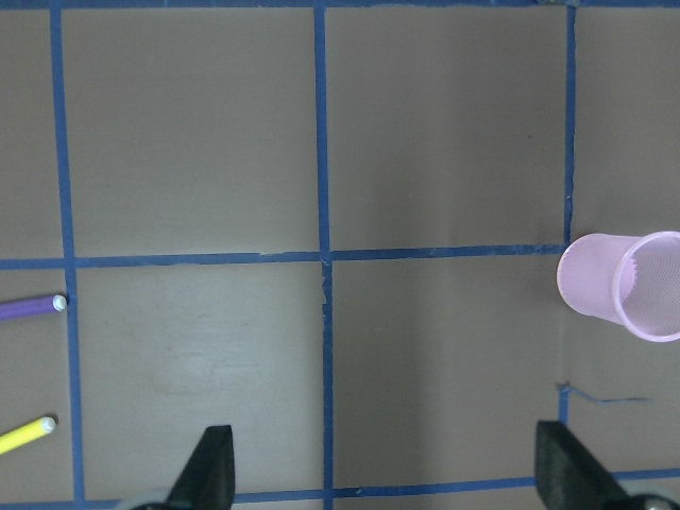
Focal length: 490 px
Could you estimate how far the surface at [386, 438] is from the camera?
Maybe 49.7 cm.
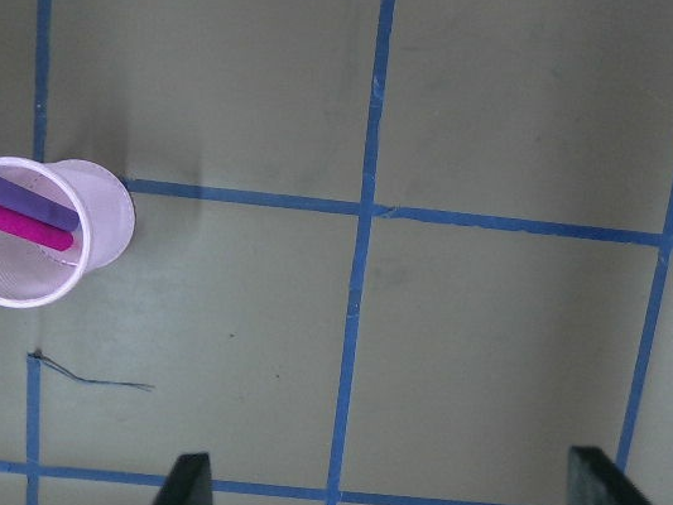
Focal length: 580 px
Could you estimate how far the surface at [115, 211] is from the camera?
Maybe 40.6 cm.
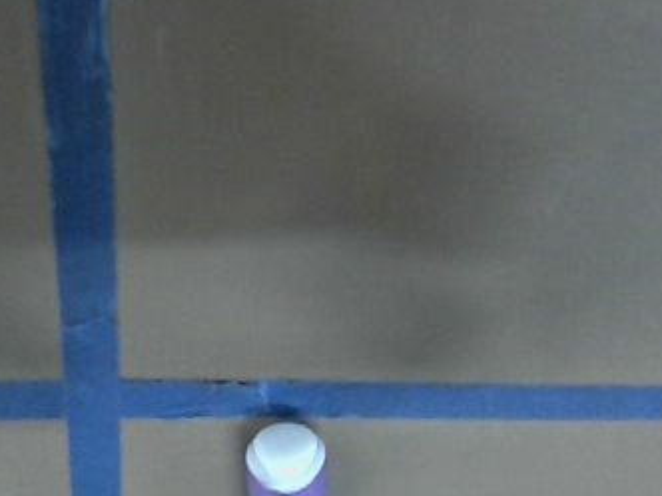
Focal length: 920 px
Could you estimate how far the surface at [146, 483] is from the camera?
Maybe 19.1 cm.
